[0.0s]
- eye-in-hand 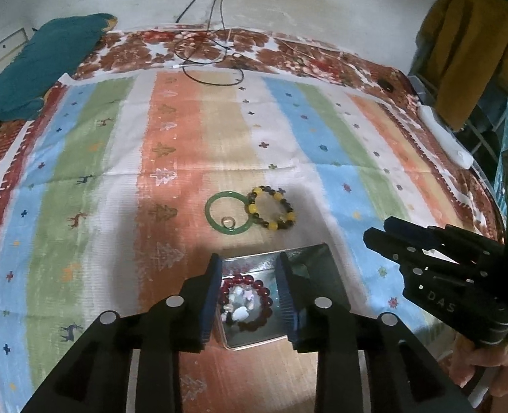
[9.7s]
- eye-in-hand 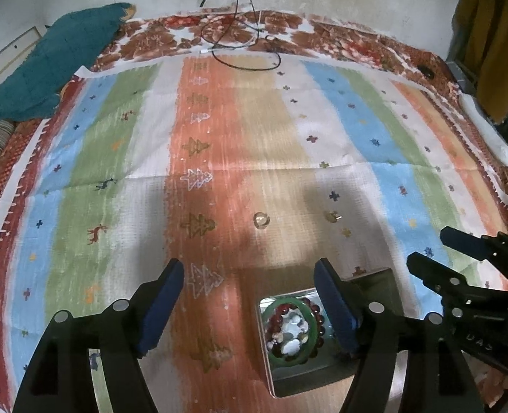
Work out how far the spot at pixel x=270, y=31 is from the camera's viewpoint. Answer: Approximately 23.5 inches.
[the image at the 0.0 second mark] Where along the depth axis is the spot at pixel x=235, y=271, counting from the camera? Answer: Approximately 10.2 inches.
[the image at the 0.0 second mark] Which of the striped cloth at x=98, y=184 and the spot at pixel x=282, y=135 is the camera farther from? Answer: The spot at pixel x=282, y=135.
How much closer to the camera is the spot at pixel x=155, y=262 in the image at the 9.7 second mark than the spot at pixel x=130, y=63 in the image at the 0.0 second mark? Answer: 12.0 inches.
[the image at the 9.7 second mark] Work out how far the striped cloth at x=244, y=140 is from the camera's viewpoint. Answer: Approximately 13.4 inches.
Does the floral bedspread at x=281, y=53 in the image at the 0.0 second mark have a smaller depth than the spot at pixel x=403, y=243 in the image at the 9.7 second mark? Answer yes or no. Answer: No.
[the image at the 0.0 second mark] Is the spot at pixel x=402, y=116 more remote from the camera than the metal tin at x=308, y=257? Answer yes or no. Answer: Yes.
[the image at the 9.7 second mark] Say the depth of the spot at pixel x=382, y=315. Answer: Approximately 2.7 inches.
